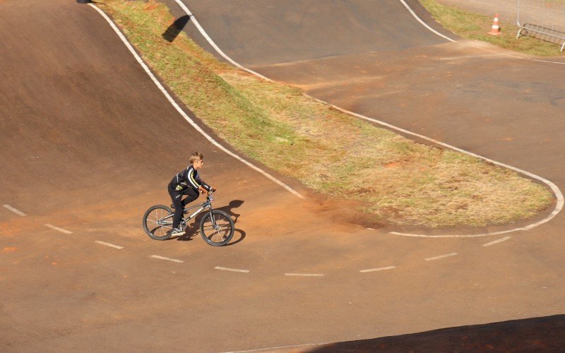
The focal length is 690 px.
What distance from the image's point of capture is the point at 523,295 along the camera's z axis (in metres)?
12.0

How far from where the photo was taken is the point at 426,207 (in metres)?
16.2

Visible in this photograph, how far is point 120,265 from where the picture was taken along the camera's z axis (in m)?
13.6

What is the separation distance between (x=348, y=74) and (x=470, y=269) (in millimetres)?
16208

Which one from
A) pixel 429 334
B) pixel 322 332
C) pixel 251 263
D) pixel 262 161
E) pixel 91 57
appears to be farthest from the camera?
pixel 91 57

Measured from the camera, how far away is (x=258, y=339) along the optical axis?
10789 mm

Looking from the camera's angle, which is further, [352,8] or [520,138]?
[352,8]

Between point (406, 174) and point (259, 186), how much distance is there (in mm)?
3995

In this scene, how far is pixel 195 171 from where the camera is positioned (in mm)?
14383

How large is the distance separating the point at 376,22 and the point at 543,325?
2699 cm

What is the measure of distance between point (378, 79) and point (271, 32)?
23.2 ft

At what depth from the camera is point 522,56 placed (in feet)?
99.8

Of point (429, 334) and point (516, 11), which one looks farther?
point (516, 11)

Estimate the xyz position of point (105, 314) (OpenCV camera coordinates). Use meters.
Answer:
(-2.98, 2.33, 11.65)

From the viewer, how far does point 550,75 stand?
27.4 m

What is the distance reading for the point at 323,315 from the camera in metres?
11.6

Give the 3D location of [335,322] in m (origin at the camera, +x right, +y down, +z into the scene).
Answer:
(0.87, 2.41, 11.35)

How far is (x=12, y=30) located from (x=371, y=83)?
44.0 ft

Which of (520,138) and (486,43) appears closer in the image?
(520,138)

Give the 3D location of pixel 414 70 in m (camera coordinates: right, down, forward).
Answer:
(5.44, -4.39, 28.53)

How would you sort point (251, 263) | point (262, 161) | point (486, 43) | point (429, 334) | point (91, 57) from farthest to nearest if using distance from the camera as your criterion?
1. point (486, 43)
2. point (91, 57)
3. point (262, 161)
4. point (251, 263)
5. point (429, 334)

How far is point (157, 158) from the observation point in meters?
19.1

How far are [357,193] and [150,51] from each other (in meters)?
12.0
